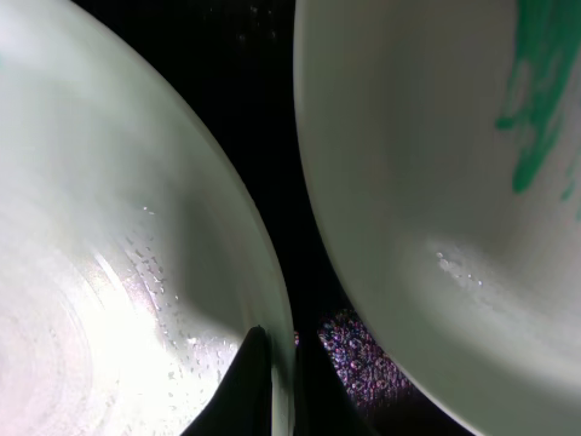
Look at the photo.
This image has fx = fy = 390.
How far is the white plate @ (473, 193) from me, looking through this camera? About 8.5 cm.
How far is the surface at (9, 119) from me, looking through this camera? About 8.0 cm.
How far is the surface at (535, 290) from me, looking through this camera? About 9.4 cm.
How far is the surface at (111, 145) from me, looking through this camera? About 8.2 cm.
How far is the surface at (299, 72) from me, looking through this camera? About 7.7 cm.
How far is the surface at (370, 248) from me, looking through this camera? About 8.6 cm.
